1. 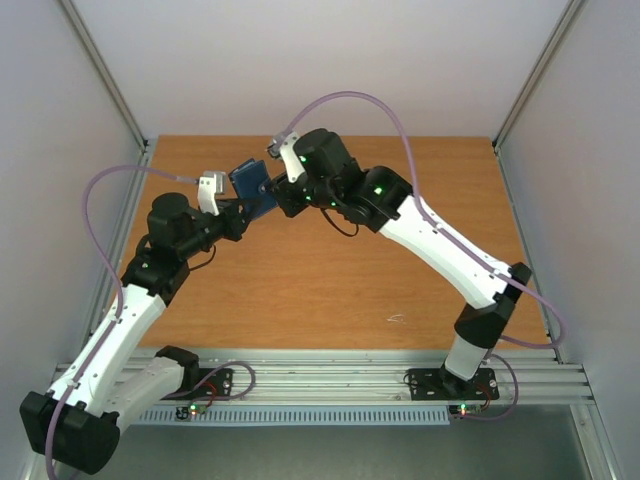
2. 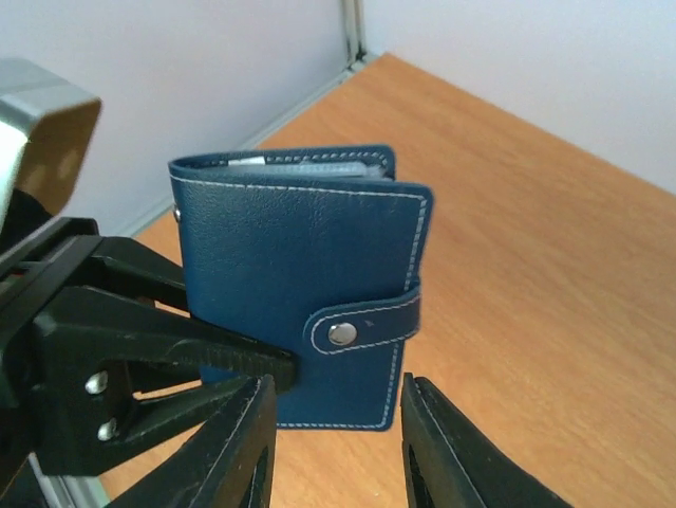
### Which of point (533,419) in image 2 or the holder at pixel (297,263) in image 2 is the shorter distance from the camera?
holder at pixel (297,263) in image 2

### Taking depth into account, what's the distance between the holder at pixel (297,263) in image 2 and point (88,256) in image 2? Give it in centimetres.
7.6

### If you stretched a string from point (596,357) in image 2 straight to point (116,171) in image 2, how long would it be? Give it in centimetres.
64.1

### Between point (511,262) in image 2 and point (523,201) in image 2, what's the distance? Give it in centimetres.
9.4

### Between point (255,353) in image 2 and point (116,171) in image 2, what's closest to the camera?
point (255,353) in image 2

